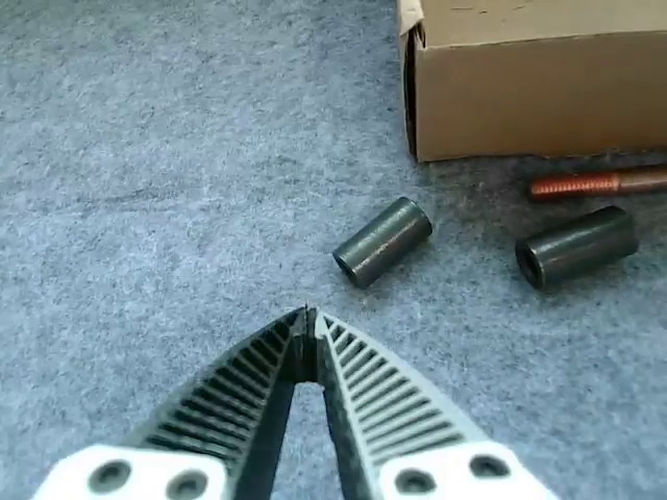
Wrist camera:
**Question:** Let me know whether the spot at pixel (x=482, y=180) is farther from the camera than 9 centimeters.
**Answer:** yes

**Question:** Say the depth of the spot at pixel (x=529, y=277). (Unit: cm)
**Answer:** approx. 16.3 centimeters

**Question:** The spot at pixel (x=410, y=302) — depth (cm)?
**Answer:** approx. 16.8 centimeters

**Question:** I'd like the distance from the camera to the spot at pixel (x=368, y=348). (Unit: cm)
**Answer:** approx. 10.5 centimeters

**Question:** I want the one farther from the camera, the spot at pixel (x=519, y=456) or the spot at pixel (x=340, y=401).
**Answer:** the spot at pixel (x=519, y=456)

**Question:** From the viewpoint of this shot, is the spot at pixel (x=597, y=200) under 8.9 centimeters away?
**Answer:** no

